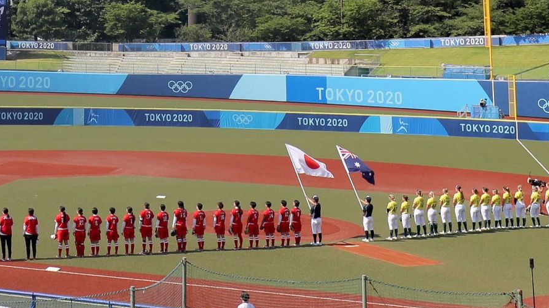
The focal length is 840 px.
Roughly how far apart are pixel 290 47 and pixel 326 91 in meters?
18.9

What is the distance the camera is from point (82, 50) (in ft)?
241

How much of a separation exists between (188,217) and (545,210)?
1189 centimetres

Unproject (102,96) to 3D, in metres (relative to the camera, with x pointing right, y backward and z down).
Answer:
(-12.23, -59.80, -4.08)

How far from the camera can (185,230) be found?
22712mm

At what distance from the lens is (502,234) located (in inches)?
971

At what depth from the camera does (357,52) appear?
7188 centimetres

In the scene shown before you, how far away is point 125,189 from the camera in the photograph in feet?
102

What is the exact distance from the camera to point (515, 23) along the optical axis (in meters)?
76.3

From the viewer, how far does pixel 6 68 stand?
64.7 meters

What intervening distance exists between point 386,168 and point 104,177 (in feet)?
39.0

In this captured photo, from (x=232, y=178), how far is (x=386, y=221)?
8.75 metres

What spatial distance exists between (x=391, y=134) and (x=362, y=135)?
5.45 ft

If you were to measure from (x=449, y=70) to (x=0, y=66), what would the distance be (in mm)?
34347

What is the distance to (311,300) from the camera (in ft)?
58.3

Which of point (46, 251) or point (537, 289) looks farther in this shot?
point (46, 251)

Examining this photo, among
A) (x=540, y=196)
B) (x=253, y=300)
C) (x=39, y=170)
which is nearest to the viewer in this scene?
(x=253, y=300)

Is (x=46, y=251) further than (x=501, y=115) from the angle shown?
No

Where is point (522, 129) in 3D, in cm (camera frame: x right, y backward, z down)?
(1275, -4265, -127)

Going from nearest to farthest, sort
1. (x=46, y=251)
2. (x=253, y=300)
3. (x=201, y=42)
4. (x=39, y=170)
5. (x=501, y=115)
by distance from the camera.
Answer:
(x=253, y=300)
(x=46, y=251)
(x=39, y=170)
(x=501, y=115)
(x=201, y=42)

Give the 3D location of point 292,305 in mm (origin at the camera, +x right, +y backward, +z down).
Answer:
(378, -17273, 3144)

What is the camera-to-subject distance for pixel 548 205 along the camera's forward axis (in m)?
25.9

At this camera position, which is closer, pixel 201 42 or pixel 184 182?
pixel 184 182
